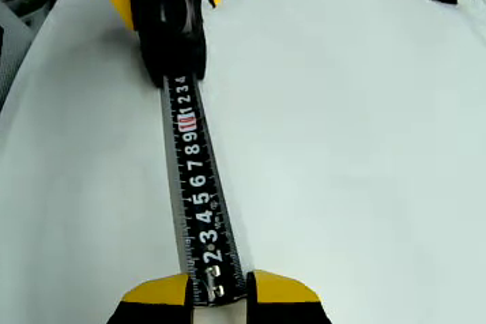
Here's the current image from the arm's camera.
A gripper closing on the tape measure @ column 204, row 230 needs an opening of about 2.5 centimetres.
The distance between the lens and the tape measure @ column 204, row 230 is 13.0 centimetres.
